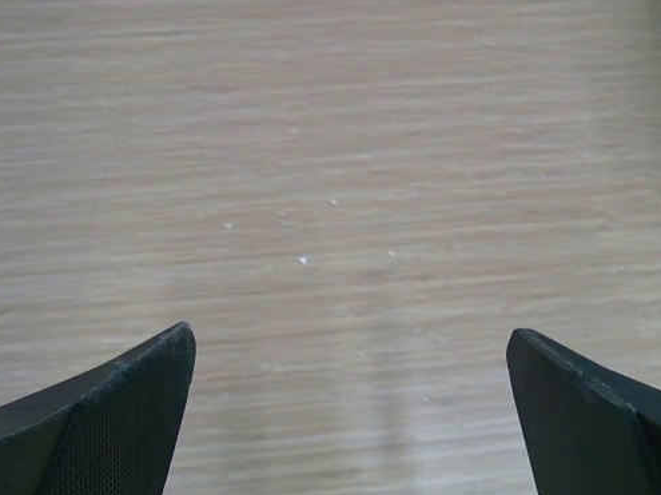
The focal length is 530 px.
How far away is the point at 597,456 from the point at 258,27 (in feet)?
1.51

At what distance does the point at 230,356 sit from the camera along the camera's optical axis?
1.201 feet

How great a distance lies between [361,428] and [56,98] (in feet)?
1.19

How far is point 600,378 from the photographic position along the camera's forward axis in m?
0.10

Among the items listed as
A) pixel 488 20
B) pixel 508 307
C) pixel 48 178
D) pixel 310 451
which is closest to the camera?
pixel 310 451

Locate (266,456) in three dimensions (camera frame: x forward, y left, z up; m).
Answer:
(0.340, 0.042, -0.138)

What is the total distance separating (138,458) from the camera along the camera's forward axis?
11.2cm

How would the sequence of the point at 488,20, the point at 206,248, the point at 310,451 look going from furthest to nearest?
the point at 488,20
the point at 206,248
the point at 310,451

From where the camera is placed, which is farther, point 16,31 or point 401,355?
point 16,31

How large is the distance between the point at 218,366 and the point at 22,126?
260mm

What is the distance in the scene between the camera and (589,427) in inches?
3.76

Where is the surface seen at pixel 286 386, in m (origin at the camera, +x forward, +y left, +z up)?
(0.357, 0.030, -0.095)

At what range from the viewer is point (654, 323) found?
0.36 m

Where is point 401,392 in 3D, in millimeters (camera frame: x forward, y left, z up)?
(352, -49, -100)

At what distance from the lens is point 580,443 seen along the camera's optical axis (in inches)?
3.92

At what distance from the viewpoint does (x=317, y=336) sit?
0.37 metres

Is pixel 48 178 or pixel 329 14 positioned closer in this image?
pixel 48 178

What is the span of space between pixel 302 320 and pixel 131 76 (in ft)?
0.85

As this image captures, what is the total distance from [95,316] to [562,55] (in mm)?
437

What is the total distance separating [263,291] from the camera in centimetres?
38.3

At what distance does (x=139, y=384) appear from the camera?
114mm

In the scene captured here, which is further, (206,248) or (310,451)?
(206,248)

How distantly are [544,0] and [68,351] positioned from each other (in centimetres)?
49.4
